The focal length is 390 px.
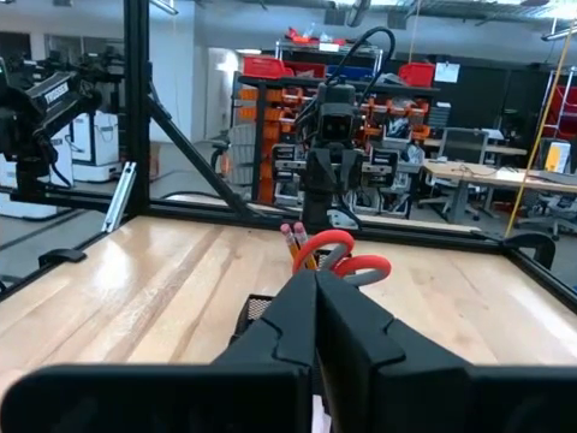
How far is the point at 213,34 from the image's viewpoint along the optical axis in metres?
4.548

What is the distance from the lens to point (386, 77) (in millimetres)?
2265

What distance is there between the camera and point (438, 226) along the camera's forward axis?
2.796 ft

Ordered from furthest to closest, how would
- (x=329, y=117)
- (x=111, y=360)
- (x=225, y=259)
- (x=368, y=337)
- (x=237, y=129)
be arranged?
(x=237, y=129) → (x=225, y=259) → (x=329, y=117) → (x=111, y=360) → (x=368, y=337)

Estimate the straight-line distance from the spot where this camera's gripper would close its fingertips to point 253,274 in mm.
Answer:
469

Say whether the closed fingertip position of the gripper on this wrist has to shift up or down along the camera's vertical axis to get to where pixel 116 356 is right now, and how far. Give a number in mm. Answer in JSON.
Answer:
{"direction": "down", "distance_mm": 116}

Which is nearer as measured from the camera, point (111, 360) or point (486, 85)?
point (111, 360)

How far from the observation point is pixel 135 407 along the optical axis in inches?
1.35

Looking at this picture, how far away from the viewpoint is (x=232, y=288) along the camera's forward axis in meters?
0.523

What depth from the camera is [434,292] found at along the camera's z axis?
567 millimetres

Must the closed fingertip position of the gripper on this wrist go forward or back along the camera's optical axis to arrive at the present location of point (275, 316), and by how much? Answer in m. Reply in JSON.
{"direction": "back", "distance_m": 0.035}

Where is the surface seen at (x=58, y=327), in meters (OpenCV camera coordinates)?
(-0.243, 0.117, 0.399)

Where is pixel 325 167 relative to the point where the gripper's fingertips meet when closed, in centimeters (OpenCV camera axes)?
(4.4, -8.6, 43.4)

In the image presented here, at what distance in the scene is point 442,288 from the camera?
58.8 cm

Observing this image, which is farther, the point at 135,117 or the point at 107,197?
the point at 107,197

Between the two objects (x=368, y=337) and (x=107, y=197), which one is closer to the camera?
(x=368, y=337)

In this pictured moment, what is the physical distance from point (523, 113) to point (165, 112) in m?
4.422

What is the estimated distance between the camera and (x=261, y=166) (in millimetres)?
2602

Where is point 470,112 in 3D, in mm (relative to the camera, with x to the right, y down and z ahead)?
(1940, -1110, 4224)

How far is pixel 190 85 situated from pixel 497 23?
3534mm

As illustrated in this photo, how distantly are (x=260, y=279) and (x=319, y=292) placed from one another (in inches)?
18.63

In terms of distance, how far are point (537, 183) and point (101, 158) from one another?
3543 mm

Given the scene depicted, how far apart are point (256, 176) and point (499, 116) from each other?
303.6 centimetres

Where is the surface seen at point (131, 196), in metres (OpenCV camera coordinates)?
(-0.305, -0.038, 0.745)

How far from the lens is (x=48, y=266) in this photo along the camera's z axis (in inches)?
20.73

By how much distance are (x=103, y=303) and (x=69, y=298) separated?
45mm

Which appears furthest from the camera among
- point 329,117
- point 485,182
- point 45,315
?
point 485,182
